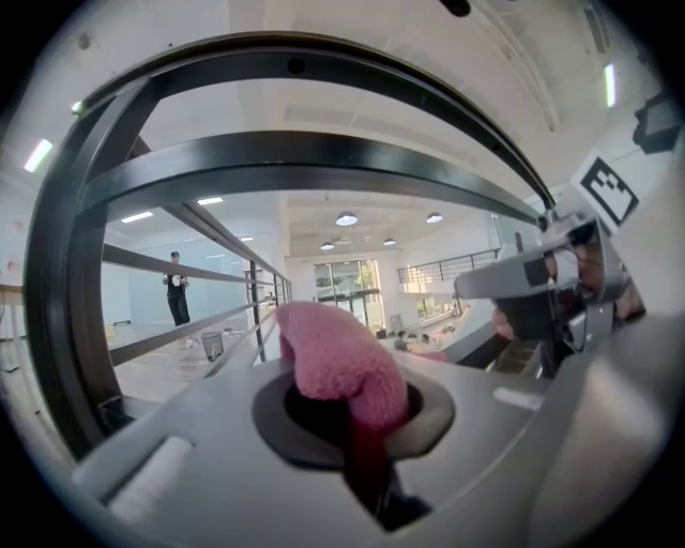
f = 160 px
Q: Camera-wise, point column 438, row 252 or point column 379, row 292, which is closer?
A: point column 438, row 252
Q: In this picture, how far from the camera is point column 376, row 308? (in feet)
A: 23.0
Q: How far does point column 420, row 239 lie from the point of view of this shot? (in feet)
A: 21.9
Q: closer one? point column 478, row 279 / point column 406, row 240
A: point column 478, row 279
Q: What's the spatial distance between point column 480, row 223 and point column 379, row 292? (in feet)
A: 15.8
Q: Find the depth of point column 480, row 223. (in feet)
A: 14.7
